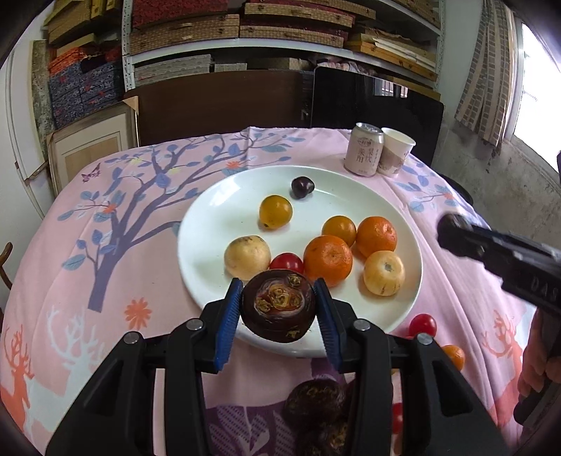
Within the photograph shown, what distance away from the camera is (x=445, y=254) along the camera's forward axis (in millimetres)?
235

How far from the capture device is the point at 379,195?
269 mm

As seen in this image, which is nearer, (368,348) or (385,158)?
(368,348)

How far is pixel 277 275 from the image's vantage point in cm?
11.2

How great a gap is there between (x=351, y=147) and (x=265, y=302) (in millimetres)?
351

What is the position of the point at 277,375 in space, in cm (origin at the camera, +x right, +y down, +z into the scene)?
(0.0, 11.2, 14.2)

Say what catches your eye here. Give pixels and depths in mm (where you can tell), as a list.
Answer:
- white plate (210, 225): 233 mm
- window (536, 70)
- dark wooden board (217, 102): 870 mm

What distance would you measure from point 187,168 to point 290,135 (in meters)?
0.254

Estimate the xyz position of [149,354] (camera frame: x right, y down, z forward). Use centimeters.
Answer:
(-4.9, 4.7, 6.2)

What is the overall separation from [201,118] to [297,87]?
497 mm

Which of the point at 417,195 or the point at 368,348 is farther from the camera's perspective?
the point at 417,195

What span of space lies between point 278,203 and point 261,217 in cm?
2.4

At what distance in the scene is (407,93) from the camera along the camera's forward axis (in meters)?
0.890

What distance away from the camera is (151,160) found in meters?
0.373

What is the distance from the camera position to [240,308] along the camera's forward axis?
4.21 inches

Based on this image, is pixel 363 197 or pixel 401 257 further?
pixel 363 197

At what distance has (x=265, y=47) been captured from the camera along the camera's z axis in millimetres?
766

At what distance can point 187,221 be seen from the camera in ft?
0.679
